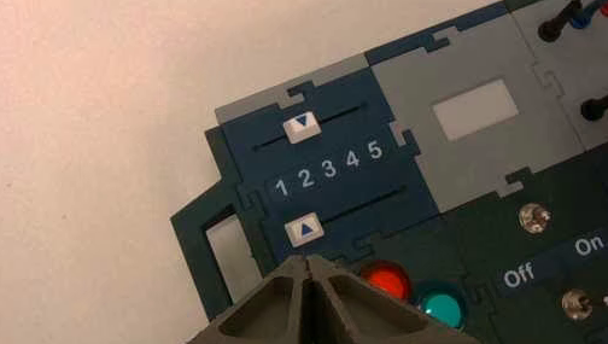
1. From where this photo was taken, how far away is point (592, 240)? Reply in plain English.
Seen from the camera, point (592, 240) lies at a depth of 12.2 in.
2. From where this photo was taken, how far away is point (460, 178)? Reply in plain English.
Seen from the camera, point (460, 178) lies at a depth of 12.2 in.
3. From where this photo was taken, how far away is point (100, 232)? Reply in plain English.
Seen from the camera, point (100, 232) lies at a depth of 12.7 in.
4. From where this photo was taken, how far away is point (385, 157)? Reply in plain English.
Seen from the camera, point (385, 157) lies at a depth of 12.2 in.
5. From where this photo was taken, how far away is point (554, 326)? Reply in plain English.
Seen from the camera, point (554, 326) lies at a depth of 11.7 in.
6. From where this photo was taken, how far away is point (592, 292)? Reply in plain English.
Seen from the camera, point (592, 292) lies at a depth of 11.9 in.
